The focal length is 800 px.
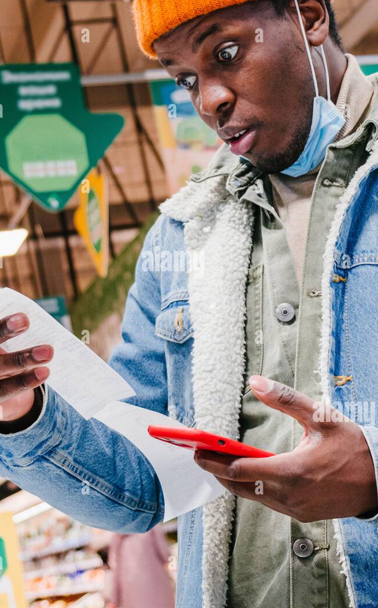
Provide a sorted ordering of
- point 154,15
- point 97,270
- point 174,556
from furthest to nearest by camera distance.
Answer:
1. point 97,270
2. point 174,556
3. point 154,15

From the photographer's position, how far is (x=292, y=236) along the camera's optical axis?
4.26 feet

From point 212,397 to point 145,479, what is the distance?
7.9 inches

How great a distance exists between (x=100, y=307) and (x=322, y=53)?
12.7 feet

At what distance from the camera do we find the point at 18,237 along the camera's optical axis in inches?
307

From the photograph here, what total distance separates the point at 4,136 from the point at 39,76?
17.6 inches

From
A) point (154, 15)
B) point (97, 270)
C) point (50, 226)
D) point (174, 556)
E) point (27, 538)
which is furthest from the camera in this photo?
point (50, 226)

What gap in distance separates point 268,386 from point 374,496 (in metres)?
0.23

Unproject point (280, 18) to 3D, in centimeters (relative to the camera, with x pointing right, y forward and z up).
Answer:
(16, 136, 49)

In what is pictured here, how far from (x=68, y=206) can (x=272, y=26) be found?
6.54 m

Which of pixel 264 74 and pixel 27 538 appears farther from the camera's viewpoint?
pixel 27 538

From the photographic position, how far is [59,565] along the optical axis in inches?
245

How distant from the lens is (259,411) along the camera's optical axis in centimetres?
123

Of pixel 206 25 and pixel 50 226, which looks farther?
pixel 50 226

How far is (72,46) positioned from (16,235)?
209 centimetres

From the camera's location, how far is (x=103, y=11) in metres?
6.15

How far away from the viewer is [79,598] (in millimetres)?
6007

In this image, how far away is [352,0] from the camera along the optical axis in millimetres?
5770

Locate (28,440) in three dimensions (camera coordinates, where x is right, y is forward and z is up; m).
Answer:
(-0.24, 1.18, -0.20)

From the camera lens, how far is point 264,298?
1.28m

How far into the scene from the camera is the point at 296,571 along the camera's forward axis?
113cm

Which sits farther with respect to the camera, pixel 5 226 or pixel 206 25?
pixel 5 226

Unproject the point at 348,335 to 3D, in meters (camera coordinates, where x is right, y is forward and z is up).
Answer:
(0.23, 1.16, -0.05)
